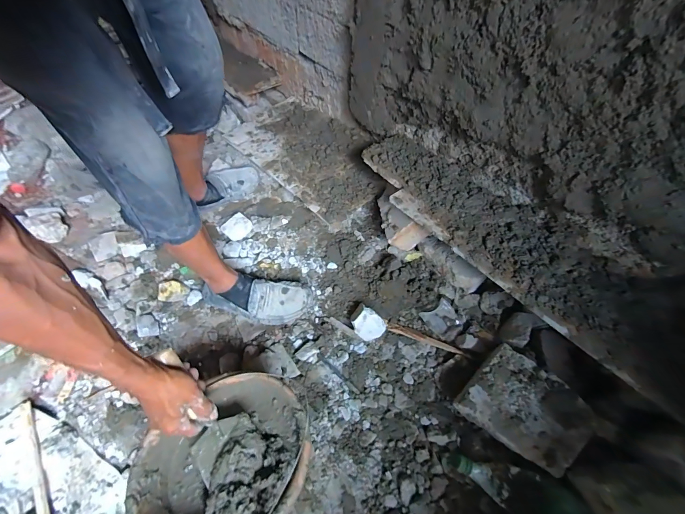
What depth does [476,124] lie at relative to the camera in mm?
671

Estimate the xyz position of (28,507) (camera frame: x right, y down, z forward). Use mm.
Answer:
(-613, 488, 600)

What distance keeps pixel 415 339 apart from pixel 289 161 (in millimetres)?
652

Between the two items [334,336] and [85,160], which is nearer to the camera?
[85,160]

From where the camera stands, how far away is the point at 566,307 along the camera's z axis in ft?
1.96

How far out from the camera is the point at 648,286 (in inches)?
25.72

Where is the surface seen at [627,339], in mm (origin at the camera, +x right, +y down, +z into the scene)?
(533, 154, 575)

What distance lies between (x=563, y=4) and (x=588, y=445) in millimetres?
755

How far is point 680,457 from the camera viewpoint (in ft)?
1.69

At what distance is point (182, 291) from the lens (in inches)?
31.19

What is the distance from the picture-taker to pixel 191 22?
50.5 centimetres

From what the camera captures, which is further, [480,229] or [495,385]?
[480,229]

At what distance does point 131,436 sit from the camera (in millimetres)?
640

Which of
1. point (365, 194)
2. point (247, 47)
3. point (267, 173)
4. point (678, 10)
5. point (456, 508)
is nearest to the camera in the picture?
point (678, 10)

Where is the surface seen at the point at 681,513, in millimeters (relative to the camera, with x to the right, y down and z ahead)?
(501, 379, 454)

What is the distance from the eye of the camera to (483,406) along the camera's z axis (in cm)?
60.7

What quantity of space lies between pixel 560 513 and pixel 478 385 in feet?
0.78

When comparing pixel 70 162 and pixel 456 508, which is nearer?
pixel 456 508

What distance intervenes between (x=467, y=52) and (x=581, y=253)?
1.623ft

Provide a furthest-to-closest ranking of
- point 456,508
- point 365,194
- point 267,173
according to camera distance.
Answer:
1. point 267,173
2. point 365,194
3. point 456,508

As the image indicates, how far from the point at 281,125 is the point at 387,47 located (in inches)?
19.37

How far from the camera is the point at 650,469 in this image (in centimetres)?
51.4

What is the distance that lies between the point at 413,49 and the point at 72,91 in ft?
2.04
